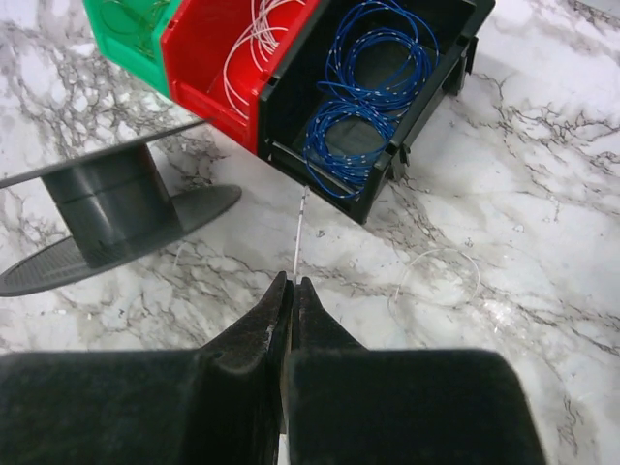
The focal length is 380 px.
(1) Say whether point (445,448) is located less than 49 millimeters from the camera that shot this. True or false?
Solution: True.
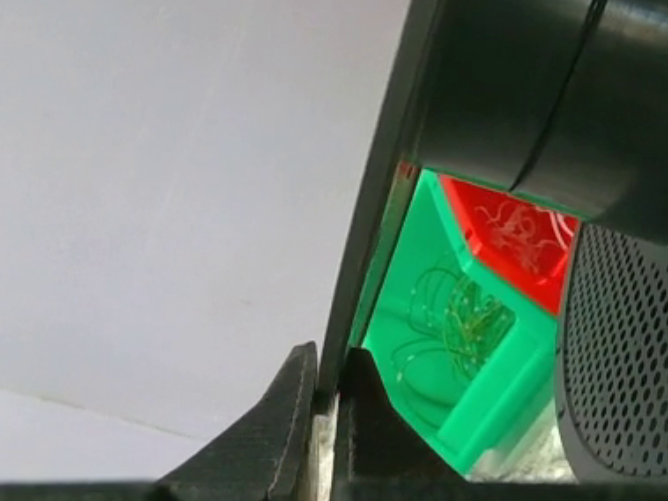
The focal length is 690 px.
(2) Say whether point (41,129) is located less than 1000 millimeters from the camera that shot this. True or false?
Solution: True.
